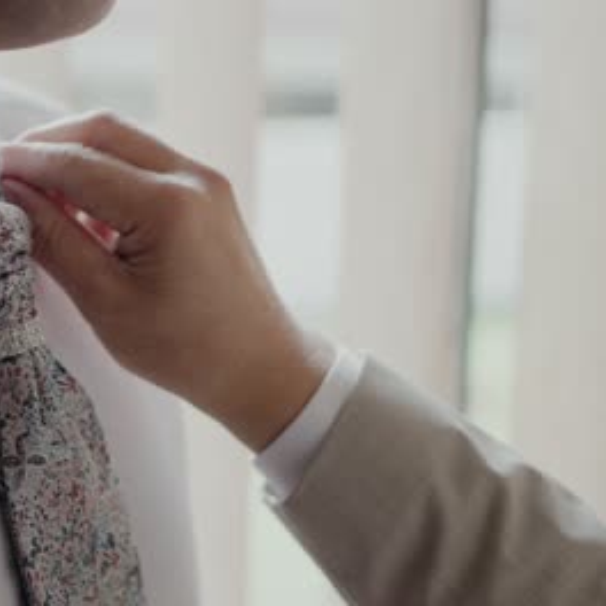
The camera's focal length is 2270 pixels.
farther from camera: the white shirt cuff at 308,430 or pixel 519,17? pixel 519,17
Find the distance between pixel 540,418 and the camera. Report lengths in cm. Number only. 124
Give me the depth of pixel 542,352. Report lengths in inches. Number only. 49
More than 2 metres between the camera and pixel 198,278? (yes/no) No.
